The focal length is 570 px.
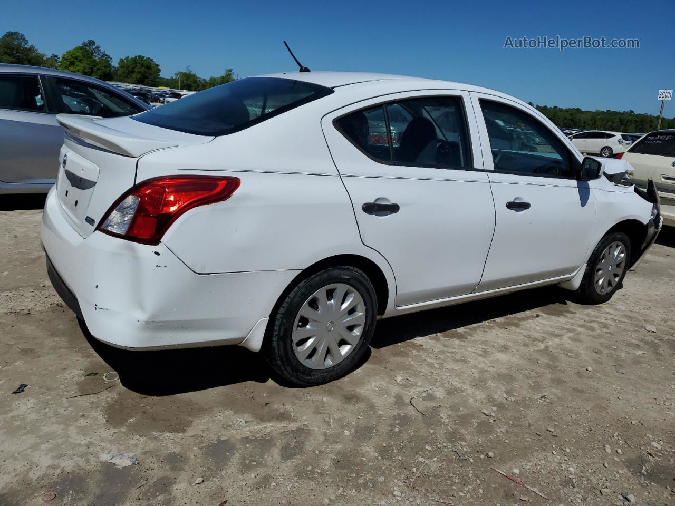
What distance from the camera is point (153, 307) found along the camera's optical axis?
8.04 feet

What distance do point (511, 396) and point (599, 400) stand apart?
537 millimetres

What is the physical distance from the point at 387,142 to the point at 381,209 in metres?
0.41

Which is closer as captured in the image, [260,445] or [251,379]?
[260,445]

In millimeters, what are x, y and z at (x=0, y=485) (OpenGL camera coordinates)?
(-1308, -904, -2215)

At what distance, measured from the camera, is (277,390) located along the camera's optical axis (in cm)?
312

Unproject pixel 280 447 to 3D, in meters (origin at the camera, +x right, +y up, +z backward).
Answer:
(-0.26, -0.90, -2.63)

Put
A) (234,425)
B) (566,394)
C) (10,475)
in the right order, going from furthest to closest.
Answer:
(566,394) → (234,425) → (10,475)

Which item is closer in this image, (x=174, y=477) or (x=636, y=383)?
(x=174, y=477)

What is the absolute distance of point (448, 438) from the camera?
9.27 ft

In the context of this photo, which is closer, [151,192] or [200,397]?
[151,192]

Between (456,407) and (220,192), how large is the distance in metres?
1.72

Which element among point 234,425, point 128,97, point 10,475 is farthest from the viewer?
point 128,97

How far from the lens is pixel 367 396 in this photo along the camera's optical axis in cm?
315

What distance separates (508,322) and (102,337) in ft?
10.2

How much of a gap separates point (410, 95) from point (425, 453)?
1.98 m

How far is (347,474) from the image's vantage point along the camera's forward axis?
2.48 m

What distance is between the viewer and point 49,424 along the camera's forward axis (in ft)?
8.63

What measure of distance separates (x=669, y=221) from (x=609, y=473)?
5.96m

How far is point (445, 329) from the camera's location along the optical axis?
4238 millimetres

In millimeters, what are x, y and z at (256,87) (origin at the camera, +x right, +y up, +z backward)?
(-487, 995, -3434)

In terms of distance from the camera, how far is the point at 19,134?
6.19 metres

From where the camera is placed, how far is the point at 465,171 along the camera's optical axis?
11.5 ft
